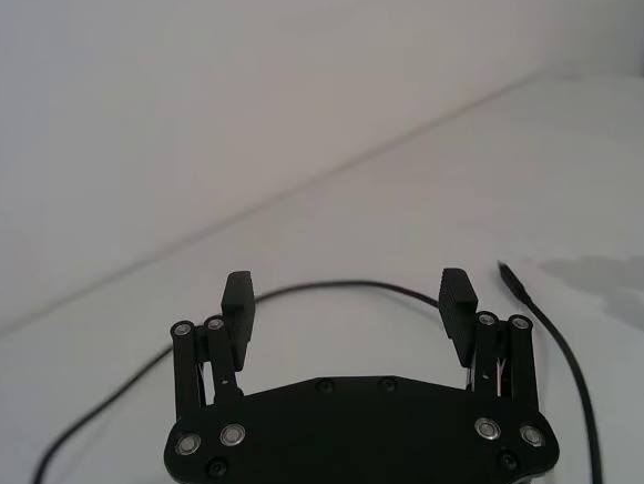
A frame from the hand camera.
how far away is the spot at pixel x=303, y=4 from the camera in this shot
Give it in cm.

Looks like 43.2 cm.

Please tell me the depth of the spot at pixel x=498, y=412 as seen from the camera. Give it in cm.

I'd say 10.1 cm.

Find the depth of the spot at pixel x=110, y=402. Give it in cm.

About 31.1 cm.

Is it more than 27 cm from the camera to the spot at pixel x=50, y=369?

yes

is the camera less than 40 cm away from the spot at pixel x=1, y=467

yes

